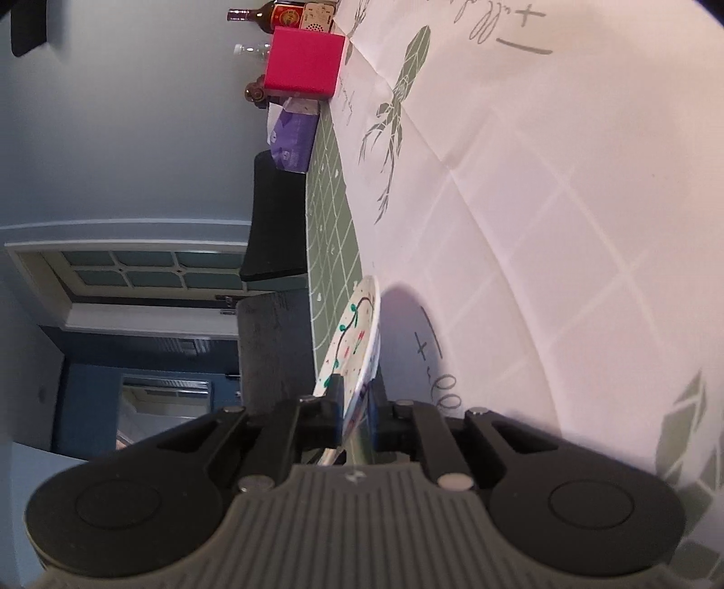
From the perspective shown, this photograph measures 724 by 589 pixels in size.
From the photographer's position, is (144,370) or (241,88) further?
(144,370)

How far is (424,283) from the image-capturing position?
0.186 metres

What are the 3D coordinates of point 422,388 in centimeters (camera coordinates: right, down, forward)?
(3.7, 4.6, 18.4)

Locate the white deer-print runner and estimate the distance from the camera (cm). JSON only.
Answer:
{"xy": [542, 226], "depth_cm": 10.1}

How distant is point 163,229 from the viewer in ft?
3.689

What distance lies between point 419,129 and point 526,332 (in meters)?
0.147

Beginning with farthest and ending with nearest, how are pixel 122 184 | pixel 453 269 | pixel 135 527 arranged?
1. pixel 122 184
2. pixel 453 269
3. pixel 135 527

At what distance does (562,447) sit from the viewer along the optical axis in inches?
2.39

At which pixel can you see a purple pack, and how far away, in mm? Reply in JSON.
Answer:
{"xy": [293, 135], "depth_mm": 617}

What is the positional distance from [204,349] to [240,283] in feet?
1.734

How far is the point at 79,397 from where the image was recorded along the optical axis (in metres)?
1.821

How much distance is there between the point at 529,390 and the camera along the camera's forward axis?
0.105 metres

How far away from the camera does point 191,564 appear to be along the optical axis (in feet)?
0.105

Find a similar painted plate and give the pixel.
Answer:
(357, 336)

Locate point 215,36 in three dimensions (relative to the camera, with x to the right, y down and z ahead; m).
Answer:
(-0.357, -0.681, 0.600)

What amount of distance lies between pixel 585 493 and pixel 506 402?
73 mm

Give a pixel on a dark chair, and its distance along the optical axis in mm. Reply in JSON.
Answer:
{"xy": [271, 226], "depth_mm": 700}

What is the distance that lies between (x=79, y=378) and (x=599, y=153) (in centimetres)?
288.4

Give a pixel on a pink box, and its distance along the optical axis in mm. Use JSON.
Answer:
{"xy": [304, 67], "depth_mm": 442}

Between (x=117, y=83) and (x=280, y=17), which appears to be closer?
(x=280, y=17)

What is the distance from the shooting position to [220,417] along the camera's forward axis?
86 millimetres

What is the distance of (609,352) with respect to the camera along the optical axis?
74 mm
